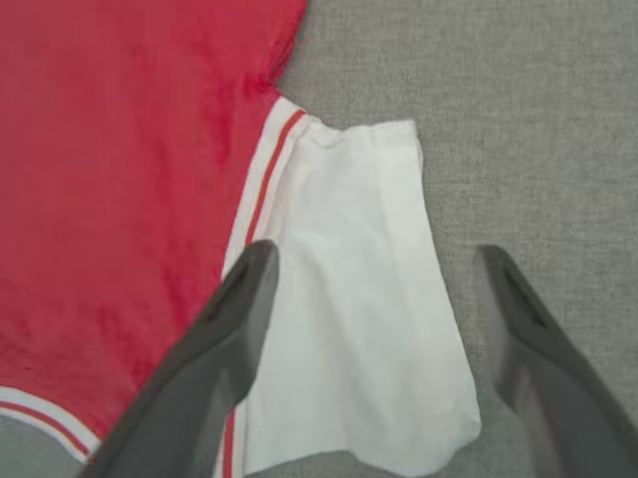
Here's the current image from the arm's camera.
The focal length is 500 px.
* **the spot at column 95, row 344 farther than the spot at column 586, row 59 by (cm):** 6.9
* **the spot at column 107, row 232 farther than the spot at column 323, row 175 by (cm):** 5.0
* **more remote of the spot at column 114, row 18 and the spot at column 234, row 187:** spot at column 114, row 18
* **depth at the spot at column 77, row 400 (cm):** 25.4
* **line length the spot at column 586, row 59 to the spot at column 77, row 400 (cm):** 27.5
